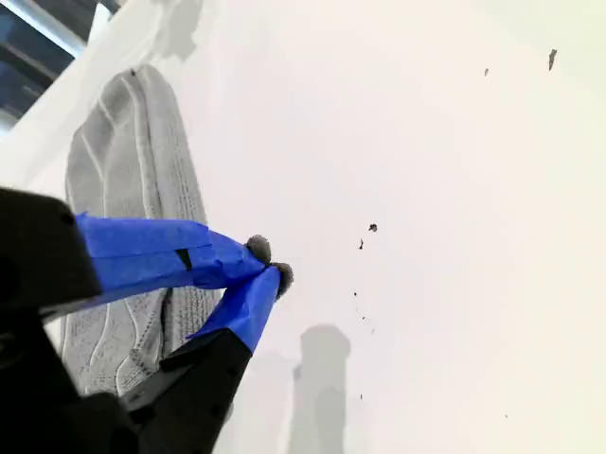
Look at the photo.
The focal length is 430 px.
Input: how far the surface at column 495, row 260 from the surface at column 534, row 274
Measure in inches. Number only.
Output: 0.5
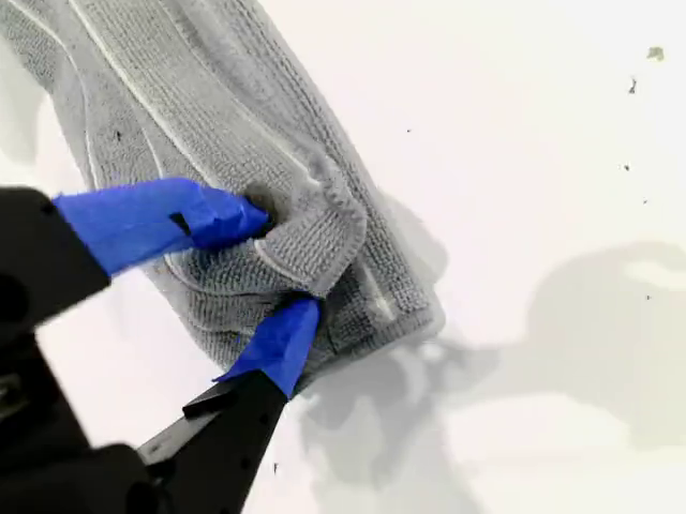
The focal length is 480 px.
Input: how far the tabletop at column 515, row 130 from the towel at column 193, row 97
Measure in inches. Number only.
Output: 4.0
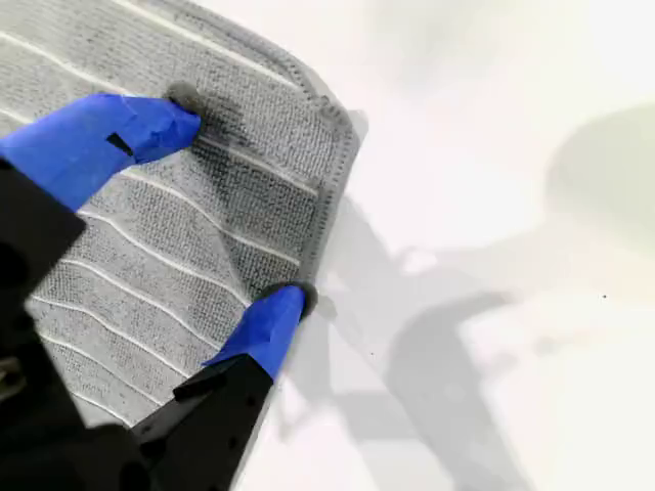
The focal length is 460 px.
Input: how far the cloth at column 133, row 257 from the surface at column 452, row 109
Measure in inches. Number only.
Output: 5.7
